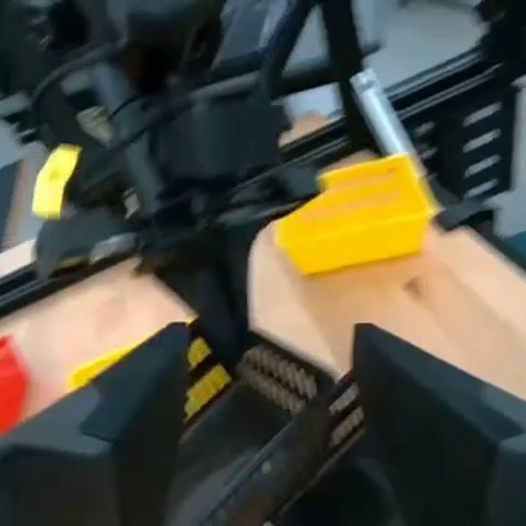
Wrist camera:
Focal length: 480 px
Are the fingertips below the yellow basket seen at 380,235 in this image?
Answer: yes
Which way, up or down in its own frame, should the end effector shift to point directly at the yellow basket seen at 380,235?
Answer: down
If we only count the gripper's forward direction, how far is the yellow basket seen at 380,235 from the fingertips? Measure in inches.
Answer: about 14.1 inches
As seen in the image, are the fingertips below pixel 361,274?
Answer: yes
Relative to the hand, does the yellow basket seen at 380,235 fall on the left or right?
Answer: right
